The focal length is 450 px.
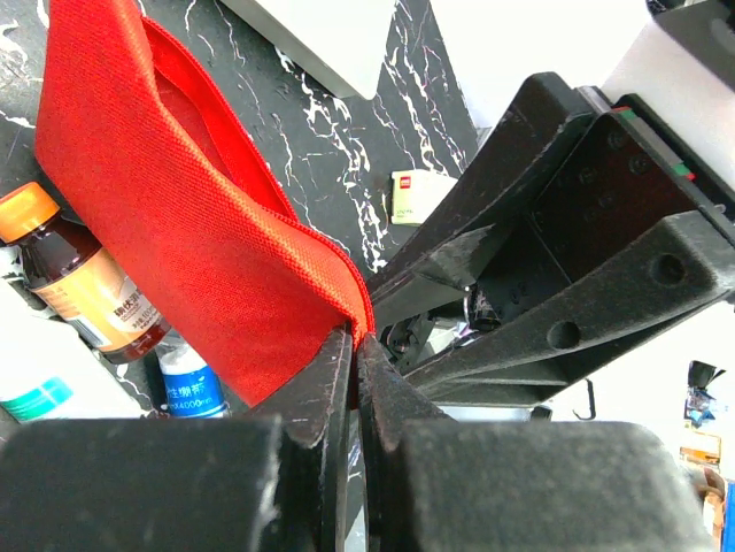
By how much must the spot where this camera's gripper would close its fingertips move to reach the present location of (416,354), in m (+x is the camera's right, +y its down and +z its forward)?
(0.069, 0.070, 0.382)

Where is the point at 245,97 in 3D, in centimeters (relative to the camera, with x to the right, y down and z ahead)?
(-8.5, -13.5, 33.3)

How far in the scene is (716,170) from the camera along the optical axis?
123 mm

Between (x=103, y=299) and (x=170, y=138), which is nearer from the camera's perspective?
(x=170, y=138)

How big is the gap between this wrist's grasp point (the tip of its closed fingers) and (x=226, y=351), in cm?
6.4

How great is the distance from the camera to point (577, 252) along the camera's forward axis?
0.500 ft

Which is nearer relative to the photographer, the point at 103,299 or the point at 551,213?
the point at 551,213

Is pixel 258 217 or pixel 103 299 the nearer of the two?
pixel 258 217

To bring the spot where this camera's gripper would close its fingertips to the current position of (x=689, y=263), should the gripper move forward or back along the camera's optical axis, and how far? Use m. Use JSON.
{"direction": "back", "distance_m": 0.042}

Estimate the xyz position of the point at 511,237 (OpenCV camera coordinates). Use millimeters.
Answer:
(60, -16, 177)

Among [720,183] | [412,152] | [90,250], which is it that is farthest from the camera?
[412,152]

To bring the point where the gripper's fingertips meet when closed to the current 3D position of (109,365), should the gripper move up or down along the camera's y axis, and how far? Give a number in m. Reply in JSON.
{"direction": "down", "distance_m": 0.033}

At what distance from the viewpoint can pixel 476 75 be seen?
59.6 centimetres

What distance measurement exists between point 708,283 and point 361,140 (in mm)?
368

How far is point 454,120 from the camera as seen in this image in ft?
1.891

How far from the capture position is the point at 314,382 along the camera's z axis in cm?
9.5

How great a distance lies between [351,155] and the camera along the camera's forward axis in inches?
16.87

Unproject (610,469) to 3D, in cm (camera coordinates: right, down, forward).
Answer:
(1.8, 1.3, 3.1)

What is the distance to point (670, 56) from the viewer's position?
0.125 metres

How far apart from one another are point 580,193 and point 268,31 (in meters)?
0.277

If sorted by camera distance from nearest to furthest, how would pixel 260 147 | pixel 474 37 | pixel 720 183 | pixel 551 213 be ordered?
1. pixel 720 183
2. pixel 551 213
3. pixel 260 147
4. pixel 474 37

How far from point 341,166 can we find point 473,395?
0.291 metres

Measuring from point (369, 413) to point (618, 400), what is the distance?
836 mm

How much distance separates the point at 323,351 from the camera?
0.117m

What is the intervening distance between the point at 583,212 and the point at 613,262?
2.9 centimetres

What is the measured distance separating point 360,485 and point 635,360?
52.6 cm

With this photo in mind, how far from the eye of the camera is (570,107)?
0.428 feet
